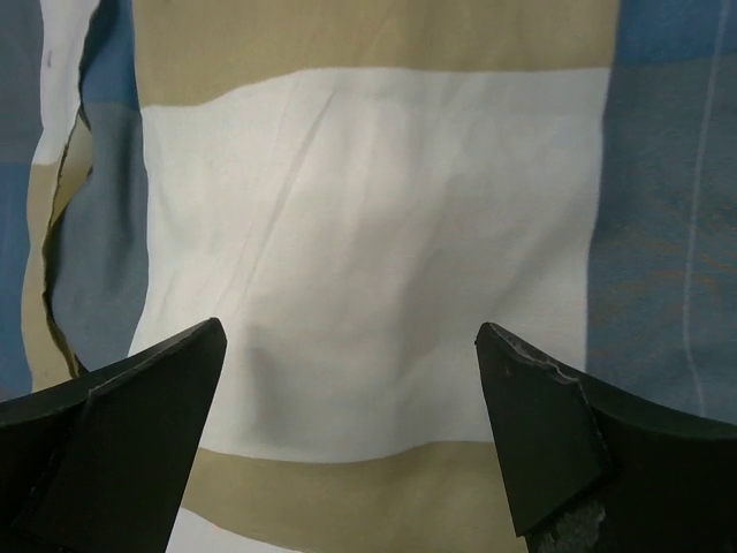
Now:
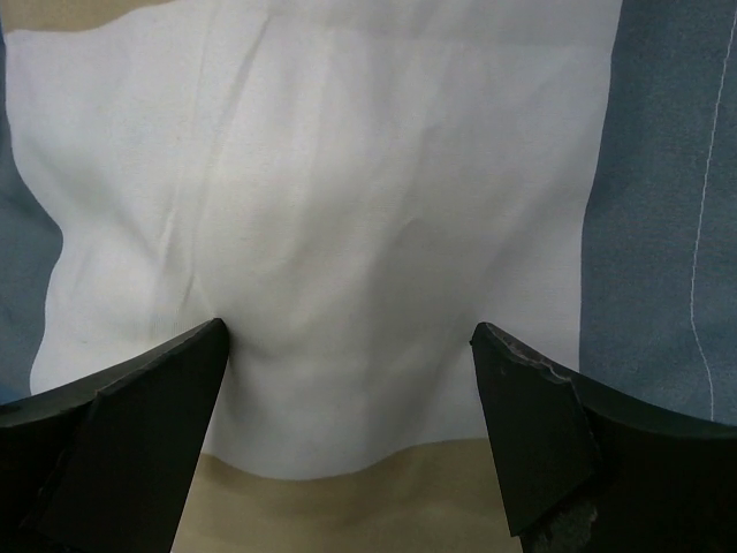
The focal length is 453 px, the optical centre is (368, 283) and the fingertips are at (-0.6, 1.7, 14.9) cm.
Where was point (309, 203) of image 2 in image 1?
[355, 233]
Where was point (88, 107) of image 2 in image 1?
[199, 159]
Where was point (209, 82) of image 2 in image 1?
[284, 140]
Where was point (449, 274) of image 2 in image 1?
[473, 295]
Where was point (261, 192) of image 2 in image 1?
[318, 225]
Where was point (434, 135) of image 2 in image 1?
[458, 182]
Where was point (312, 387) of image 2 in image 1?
[347, 385]
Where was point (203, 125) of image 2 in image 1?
[277, 172]
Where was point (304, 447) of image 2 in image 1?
[339, 437]
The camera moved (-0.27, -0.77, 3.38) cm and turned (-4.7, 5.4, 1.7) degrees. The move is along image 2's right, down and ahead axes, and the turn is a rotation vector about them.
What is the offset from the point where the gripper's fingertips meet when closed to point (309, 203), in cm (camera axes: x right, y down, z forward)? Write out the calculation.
Same point in image 1: (355, 233)
Lens distortion: small
With the camera's turn undone = (355, 233) rotated by (4.7, -5.4, -1.7) degrees = (310, 195)
Shift in y = 195 - 203 = -8 px, too small to triangulate
Depth by eye ≈ 13.8 cm
Right of the camera = (x - centre x) · depth / focal length = (309 - 368) · 13.8 / 453 = -1.8 cm
Down from the camera = (y - centre y) · depth / focal length = (203 - 283) · 13.8 / 453 = -2.4 cm
From the fingertips = (right, down, depth) - fingertips = (-1.8, -2.4, 13.8) - (-0.6, 1.7, 14.9) = (-1.2, -4.1, -1.1) cm
Between the fingers? no
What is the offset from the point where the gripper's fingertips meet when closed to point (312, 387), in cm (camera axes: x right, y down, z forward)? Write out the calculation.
Same point in image 1: (347, 385)
Lens distortion: small
With the camera's turn undone = (347, 385) rotated by (4.7, -5.4, -1.7) degrees = (307, 348)
Shift in y = 348 - 387 = -39 px
Pixels from centre = 348 - 283 = 65 px
Depth = (focal length · move down - pixels from centre · move ahead) / shift = (453 · (-0.77) - 65 · 3.38) / (-39) = (-348.81 - 219.7) / (-39) = -568.51 / (-39) = 14.6 cm
Right of the camera = (x - centre x) · depth / focal length = (312 - 368) · 14.6 / 453 = -1.8 cm
Down from the camera = (y - centre y) · depth / focal length = (387 - 283) · 14.6 / 453 = 3.4 cm
From the fingertips = (right, down, depth) - fingertips = (-1.8, 3.4, 14.6) - (-0.6, 1.7, 14.9) = (-1.2, 1.7, -0.3) cm
Between the fingers? yes
